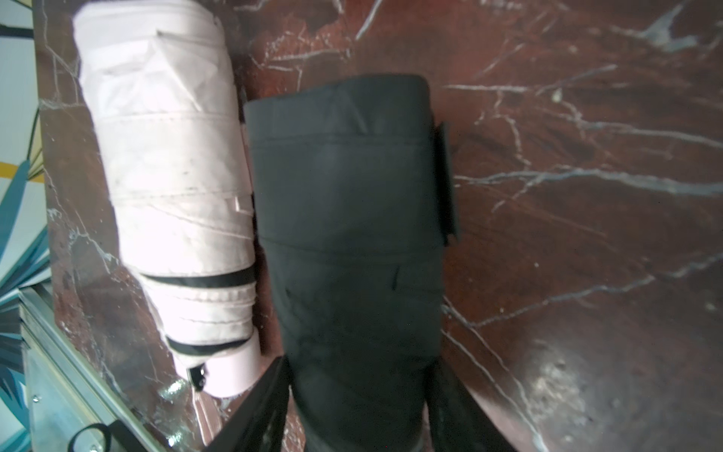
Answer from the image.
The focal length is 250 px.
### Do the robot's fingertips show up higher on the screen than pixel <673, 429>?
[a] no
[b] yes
b

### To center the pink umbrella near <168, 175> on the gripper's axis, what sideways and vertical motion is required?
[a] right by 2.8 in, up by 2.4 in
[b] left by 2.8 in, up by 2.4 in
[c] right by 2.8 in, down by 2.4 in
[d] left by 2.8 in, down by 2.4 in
b

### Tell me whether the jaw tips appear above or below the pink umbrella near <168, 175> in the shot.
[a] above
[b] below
b

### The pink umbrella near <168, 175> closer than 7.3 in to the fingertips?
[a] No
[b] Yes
b

